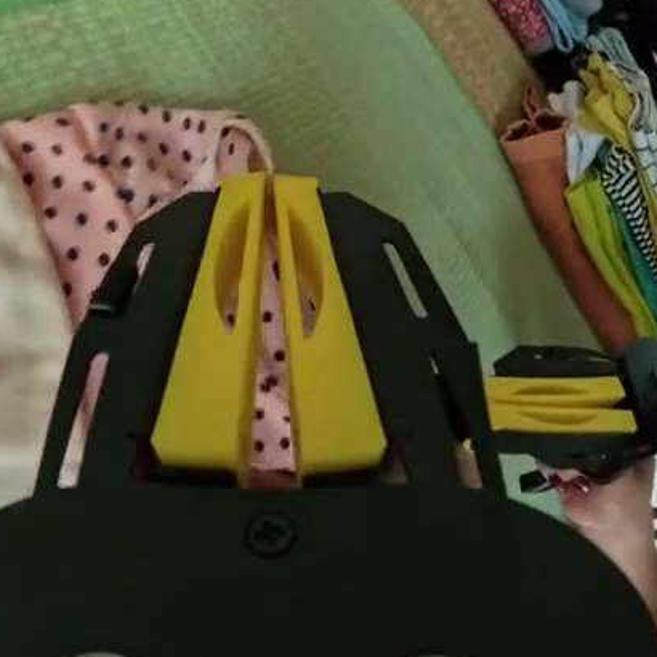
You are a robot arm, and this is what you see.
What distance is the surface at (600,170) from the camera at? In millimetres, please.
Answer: 504 mm
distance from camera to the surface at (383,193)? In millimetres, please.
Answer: 410 mm
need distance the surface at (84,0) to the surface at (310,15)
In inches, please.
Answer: 9.4 in
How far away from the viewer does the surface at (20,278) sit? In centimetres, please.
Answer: 20.0 cm
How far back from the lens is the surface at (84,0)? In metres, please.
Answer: 0.234 m
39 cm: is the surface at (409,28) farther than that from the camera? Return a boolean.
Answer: True
